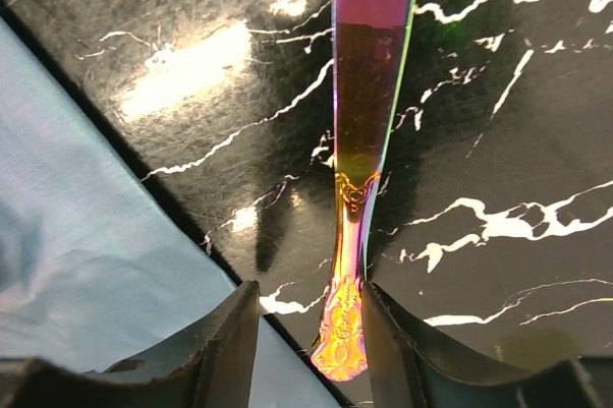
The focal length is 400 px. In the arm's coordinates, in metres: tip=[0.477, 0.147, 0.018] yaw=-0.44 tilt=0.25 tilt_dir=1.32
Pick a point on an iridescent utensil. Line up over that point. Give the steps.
Iridescent utensil: at (372, 19)
Where the gripper would land: (309, 275)
Error right in the picture ≈ 0.018 m
Error up in the picture ≈ 0.089 m
Picture right, in the arm's axes = (cos(yaw), sin(yaw)) = (cos(-0.44), sin(-0.44)) = (0.905, -0.426)
Picture up, in the arm's axes = (-sin(yaw), cos(yaw)) = (0.426, 0.905)
Move = error right × picture right + error up × picture up = 0.018 × (0.905, -0.426) + 0.089 × (0.426, 0.905) = (0.054, 0.073) m
Goal = tip + move = (0.477, 0.147) + (0.054, 0.073) = (0.531, 0.220) m
Length of the move = √(0.054² + 0.073²) = 0.091 m
Lined up before moving (within 0.02 m)? 0.091 ≥ 0.02, so no
